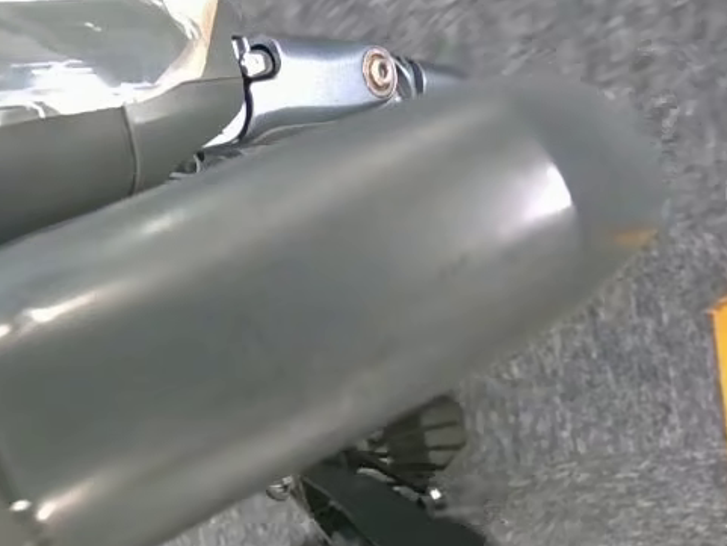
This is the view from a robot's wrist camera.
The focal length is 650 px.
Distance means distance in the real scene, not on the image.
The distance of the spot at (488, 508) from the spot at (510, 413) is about 8.6 centimeters.
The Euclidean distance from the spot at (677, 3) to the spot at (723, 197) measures 14.3 centimeters.
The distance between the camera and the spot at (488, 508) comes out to 54.1 centimeters.
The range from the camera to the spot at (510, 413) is 52.9 centimeters.
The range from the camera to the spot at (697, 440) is 51.9 centimeters.
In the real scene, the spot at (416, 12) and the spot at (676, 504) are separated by 44.1 centimeters, point to point.
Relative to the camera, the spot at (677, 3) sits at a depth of 47.4 centimeters.
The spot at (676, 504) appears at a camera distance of 52.7 centimeters.
